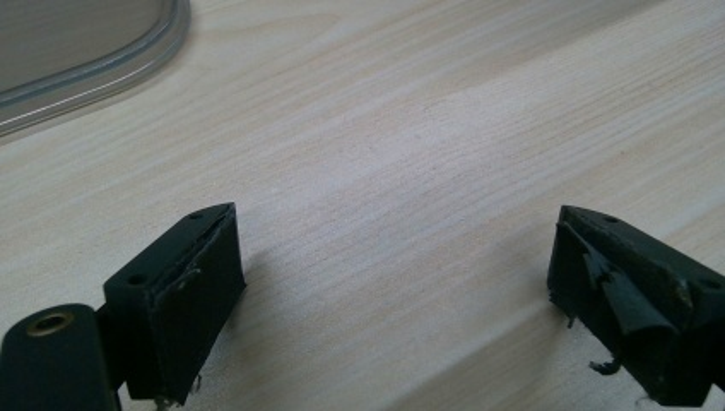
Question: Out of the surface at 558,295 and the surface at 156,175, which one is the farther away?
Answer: Comparing how far the surface at 558,295 and the surface at 156,175 are from the camera, the farther is the surface at 156,175.

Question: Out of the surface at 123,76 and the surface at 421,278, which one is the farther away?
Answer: Comparing how far the surface at 123,76 and the surface at 421,278 are from the camera, the farther is the surface at 123,76.

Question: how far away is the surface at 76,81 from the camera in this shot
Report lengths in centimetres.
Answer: As far as I can tell, the surface at 76,81 is 12.7 cm from the camera.

